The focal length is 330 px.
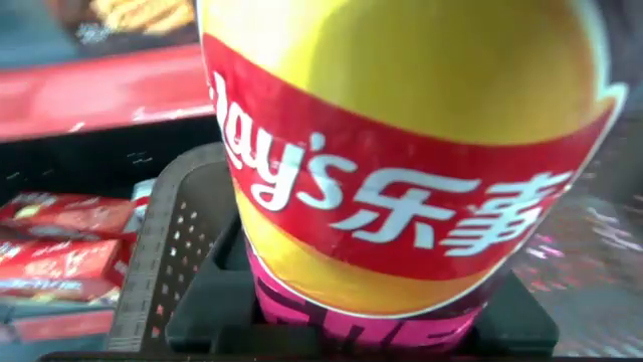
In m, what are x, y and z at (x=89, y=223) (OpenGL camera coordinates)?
(-0.356, -0.067, -0.506)

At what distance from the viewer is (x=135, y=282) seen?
17.9 centimetres

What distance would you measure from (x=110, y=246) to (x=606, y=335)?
22.30 inches

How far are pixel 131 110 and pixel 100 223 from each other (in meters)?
0.37

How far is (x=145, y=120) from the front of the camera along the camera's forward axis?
22.7 centimetres

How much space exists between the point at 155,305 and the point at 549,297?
258mm

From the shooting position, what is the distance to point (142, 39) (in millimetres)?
198

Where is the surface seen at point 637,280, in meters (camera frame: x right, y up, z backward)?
(0.225, -0.071, -0.231)

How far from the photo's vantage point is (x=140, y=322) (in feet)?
0.54

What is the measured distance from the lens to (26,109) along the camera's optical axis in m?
0.22

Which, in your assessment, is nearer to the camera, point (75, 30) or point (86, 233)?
point (75, 30)

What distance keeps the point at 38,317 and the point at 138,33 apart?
59.3 cm

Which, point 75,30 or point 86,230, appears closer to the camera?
point 75,30

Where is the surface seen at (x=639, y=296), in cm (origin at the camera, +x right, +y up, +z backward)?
(22.2, -8.0, -22.7)

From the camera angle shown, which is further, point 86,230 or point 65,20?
point 86,230

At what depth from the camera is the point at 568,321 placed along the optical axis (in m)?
0.22

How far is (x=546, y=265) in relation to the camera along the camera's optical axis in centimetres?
24.4

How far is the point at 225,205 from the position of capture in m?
0.24

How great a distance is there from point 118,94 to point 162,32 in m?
0.06

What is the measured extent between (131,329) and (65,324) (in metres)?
0.54

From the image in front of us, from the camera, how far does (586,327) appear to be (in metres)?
0.22
